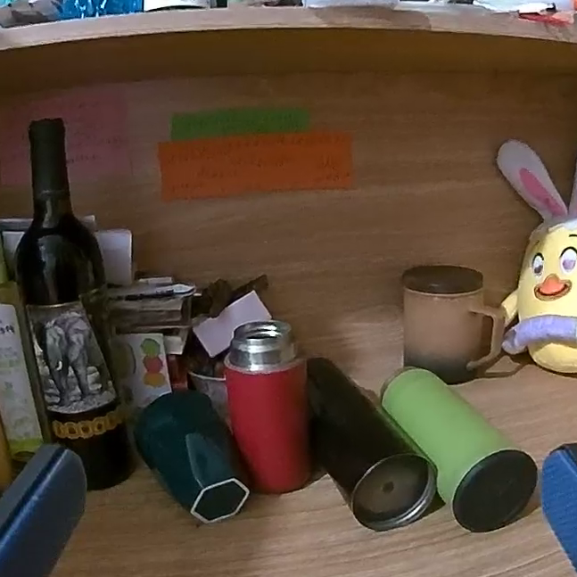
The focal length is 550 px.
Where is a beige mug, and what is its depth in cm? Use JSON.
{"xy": [444, 324], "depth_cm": 56.2}
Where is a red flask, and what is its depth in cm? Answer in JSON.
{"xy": [266, 408], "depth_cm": 38.9}
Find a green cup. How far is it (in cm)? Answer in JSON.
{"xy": [453, 453], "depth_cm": 35.6}
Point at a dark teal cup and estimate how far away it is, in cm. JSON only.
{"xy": [192, 455], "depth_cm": 37.3}
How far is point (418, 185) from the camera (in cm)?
61.5
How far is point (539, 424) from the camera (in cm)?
48.6
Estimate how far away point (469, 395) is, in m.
0.559
